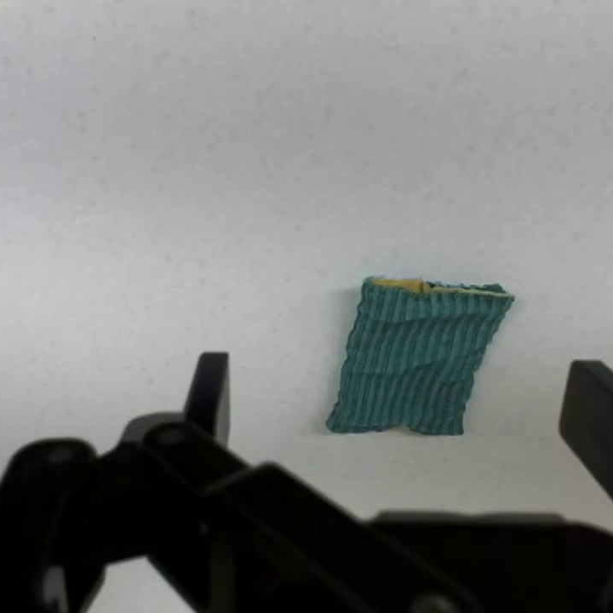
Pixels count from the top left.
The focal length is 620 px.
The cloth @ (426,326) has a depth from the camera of 34.4 cm.
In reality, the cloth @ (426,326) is 7.7 cm wide.
